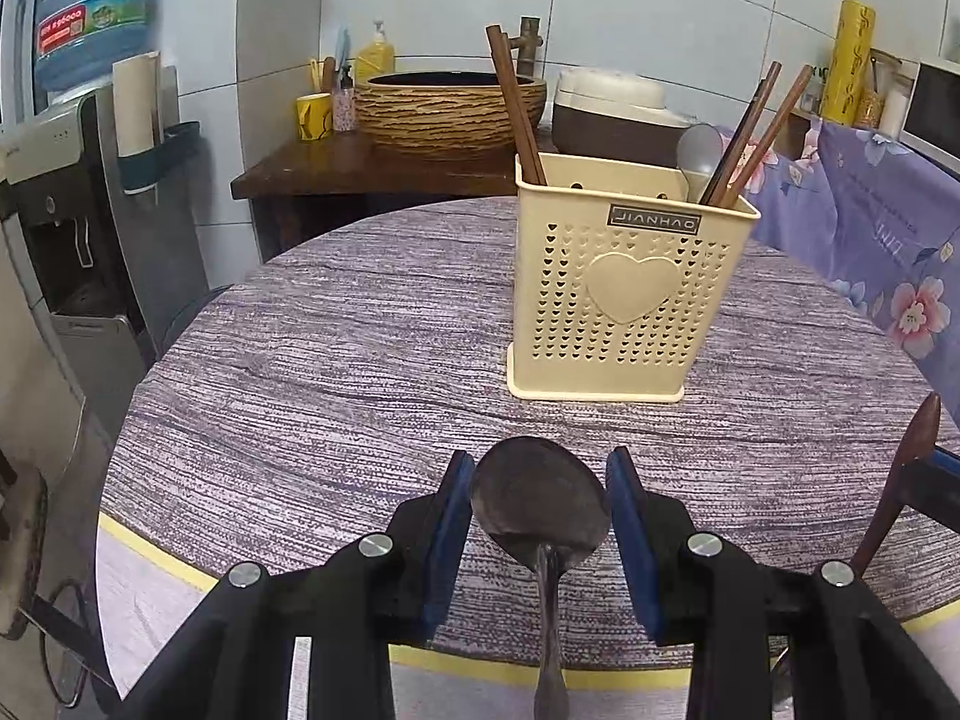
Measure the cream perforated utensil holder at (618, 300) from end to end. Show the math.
Real span ≈ 16.8 cm
Edges: (628, 401), (639, 164)
Span in pixels = √((639 - 628)² + (401 - 164)²) = 237 px
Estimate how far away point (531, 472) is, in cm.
12.6
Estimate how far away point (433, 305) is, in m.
0.39
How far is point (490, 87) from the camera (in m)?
0.67
